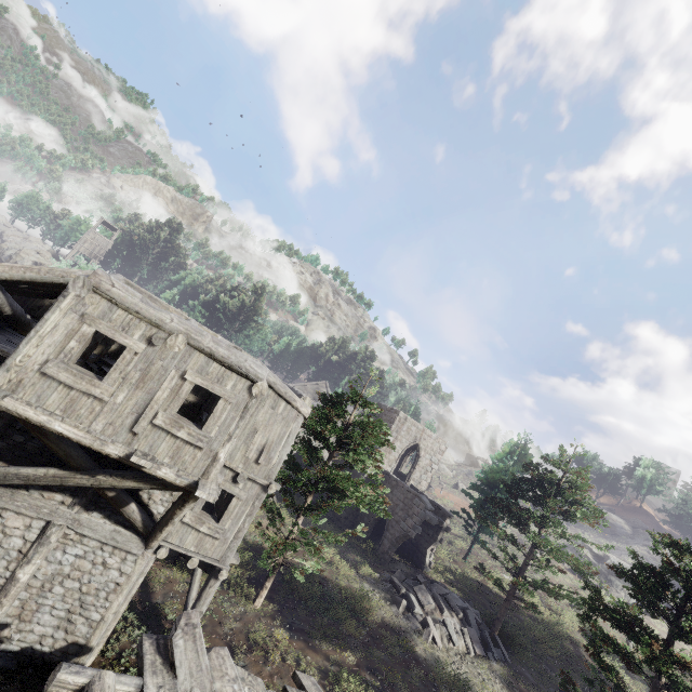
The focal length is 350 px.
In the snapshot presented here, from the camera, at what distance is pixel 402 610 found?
17625 mm

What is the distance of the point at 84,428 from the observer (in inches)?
289

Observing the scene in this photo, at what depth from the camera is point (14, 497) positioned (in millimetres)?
8562

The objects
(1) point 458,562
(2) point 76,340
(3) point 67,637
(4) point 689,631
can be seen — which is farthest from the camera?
(1) point 458,562

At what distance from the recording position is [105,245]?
53500 mm

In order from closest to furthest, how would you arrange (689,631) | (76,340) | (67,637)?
(76,340) < (67,637) < (689,631)

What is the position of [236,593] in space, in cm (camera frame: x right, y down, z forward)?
(-442, 995, 1393)

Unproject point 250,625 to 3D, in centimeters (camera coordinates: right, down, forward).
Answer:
(-347, 1014, 1255)

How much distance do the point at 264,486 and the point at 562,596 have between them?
16622mm

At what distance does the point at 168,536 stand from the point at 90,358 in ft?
21.6

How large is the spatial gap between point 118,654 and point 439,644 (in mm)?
13271

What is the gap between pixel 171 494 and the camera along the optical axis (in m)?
10.0

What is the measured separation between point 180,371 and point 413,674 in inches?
585

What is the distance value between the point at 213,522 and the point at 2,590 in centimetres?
488

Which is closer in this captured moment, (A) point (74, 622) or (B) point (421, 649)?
(A) point (74, 622)

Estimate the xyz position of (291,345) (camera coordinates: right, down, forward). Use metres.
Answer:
(-11.20, -0.11, 71.00)

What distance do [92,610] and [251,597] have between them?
260 inches

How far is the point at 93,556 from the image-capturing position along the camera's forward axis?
9.27 m

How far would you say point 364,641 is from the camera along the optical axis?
559 inches

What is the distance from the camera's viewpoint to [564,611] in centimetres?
2583

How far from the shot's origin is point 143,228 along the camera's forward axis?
64.7 meters

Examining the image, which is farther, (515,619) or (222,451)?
(515,619)

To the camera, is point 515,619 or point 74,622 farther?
point 515,619
